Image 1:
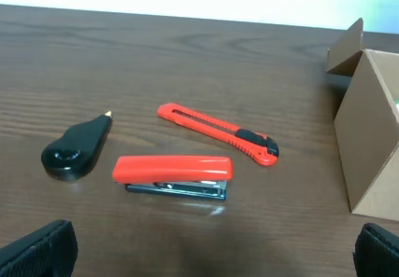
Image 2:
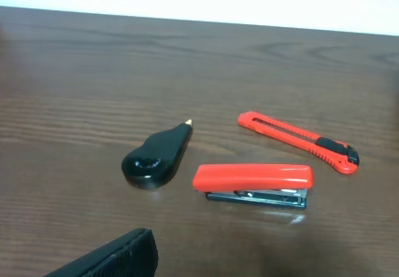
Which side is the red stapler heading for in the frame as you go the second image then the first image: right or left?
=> left
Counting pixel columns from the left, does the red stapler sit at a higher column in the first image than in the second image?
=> no
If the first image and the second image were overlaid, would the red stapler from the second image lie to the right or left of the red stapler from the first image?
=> right
